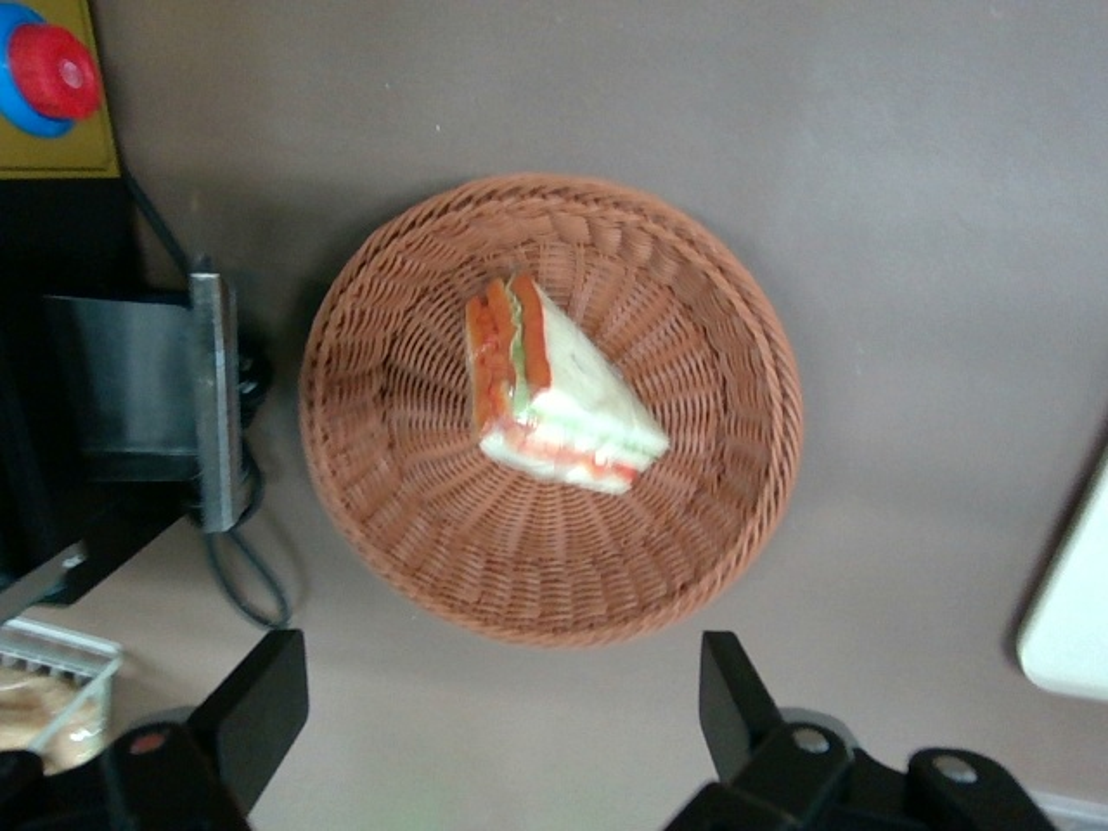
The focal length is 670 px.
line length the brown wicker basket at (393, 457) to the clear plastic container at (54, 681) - 33.5 centimetres
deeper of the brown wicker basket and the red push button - the brown wicker basket
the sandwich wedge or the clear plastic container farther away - the clear plastic container
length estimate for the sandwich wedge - 14.0 centimetres
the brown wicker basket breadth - 28.6 centimetres
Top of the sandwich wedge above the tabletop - 13.3 centimetres
